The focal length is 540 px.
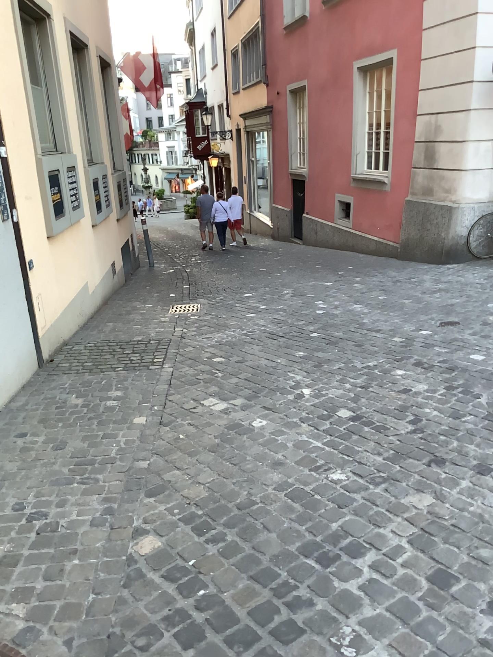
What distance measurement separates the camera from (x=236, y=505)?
239 cm

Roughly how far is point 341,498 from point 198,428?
1.11 metres

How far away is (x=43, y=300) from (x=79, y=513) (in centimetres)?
293

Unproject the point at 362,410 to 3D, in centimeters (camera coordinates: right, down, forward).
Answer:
(71, 54, 331)

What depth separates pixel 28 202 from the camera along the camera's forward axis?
4559mm

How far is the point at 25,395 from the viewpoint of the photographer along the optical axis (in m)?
3.91

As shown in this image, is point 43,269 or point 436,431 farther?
point 43,269

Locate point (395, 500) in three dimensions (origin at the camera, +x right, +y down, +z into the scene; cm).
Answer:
(64, 77, 234)

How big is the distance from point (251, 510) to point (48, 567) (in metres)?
0.83

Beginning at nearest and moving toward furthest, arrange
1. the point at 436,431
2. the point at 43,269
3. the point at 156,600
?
1. the point at 156,600
2. the point at 436,431
3. the point at 43,269

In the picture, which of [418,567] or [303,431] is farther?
[303,431]

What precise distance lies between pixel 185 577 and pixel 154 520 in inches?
15.7

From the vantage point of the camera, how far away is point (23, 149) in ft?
14.6

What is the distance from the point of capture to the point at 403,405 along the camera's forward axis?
3.34 meters

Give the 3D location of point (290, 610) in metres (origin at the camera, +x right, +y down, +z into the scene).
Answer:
(0.15, 0.94, 1.77)

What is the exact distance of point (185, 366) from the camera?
4359 mm

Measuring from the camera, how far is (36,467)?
2840mm

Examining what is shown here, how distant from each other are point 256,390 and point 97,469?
52.5 inches

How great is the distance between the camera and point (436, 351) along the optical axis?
423 cm

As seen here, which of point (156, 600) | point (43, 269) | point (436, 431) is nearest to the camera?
point (156, 600)

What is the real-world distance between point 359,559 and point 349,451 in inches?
33.8

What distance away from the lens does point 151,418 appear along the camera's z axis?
134 inches
